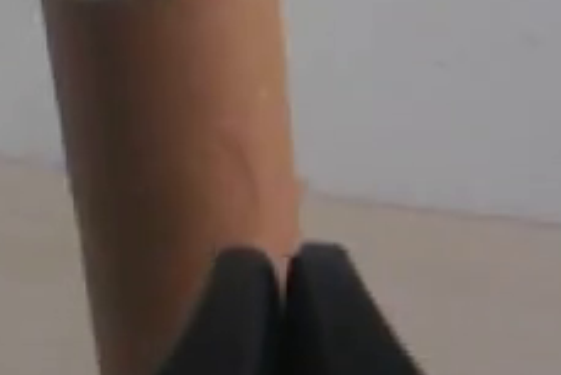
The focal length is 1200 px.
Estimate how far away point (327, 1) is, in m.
0.639
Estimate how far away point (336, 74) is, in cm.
65.3
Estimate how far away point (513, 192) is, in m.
0.644
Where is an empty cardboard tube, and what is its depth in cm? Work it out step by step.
Location: (175, 185)
Edge pixels: (73, 185), (293, 153)
Apparent span = √((293 - 73)² + (185 - 153)²) = 222 px
Real span ≈ 4.5 cm
Distance from the camera = focal length · real span / apparent span = 1200 · 4.5 / 222 = 24.3 cm
